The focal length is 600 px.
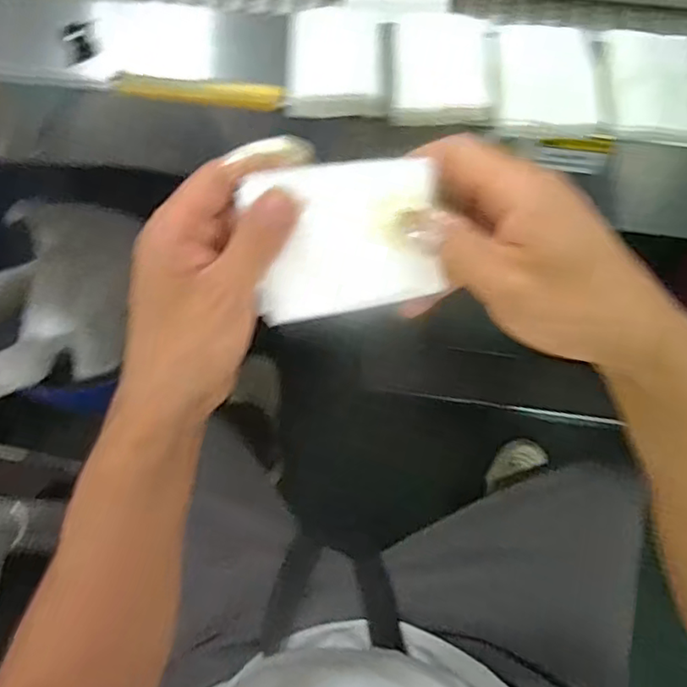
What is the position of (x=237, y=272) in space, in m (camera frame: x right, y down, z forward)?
(-0.054, -0.037, 0.299)

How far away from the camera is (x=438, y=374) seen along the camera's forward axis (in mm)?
1281

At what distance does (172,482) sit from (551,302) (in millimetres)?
220

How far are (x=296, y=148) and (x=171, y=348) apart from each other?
12.7 cm

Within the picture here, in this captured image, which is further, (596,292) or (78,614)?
(78,614)

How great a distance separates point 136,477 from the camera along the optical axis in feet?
1.036

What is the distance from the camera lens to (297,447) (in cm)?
133.6

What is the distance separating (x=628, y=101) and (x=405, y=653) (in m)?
0.520

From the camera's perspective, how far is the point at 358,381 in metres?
1.323

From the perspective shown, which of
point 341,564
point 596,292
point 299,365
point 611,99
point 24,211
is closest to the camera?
point 596,292

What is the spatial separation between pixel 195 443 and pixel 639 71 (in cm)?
43.6

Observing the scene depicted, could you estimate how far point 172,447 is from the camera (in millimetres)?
323

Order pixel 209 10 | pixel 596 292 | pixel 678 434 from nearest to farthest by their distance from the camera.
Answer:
1. pixel 596 292
2. pixel 678 434
3. pixel 209 10

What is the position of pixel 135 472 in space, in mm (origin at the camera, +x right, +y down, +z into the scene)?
(-107, 64, 314)

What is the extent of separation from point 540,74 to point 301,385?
3.058 ft

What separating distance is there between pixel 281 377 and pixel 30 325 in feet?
2.265

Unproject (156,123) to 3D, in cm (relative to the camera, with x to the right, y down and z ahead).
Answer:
(-31.3, -37.0, 95.4)

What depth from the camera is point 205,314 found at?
11.40 inches

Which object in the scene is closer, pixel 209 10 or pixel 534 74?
pixel 534 74

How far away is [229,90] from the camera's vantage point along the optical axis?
48.0cm

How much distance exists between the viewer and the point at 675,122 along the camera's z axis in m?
0.459

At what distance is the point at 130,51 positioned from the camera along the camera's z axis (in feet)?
1.885

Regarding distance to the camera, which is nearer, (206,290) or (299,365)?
(206,290)
